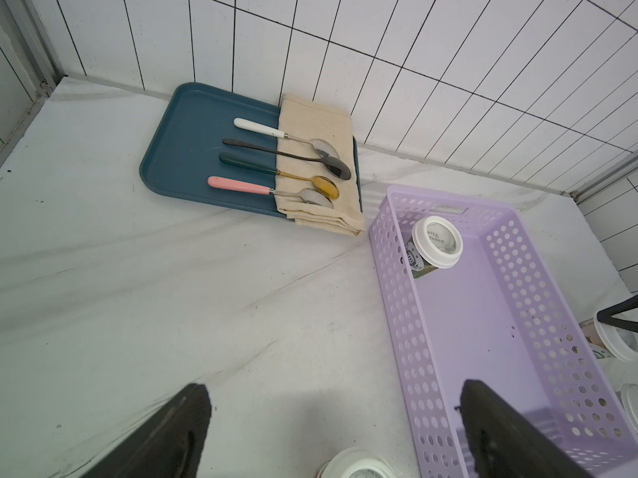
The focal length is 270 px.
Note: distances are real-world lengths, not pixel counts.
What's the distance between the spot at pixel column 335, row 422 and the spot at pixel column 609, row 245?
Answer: Approximately 81.0 centimetres.
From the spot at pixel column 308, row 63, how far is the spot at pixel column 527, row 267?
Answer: Approximately 46.0 centimetres.
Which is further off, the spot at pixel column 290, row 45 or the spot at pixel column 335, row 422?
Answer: The spot at pixel column 290, row 45.
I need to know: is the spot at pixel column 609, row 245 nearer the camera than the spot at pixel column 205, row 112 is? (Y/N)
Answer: N.
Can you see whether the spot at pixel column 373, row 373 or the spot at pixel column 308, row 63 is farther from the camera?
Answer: The spot at pixel column 308, row 63.
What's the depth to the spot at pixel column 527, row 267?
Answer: Approximately 40.9 centimetres.
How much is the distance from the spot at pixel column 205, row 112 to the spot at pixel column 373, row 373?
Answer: Approximately 44.1 centimetres.
